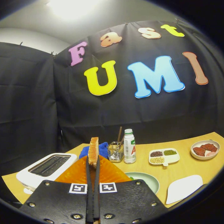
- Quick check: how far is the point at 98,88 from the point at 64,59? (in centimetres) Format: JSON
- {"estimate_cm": 64.2}
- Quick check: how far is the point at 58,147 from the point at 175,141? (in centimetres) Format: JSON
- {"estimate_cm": 114.8}
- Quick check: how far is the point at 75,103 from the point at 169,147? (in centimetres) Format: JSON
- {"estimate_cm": 87.5}
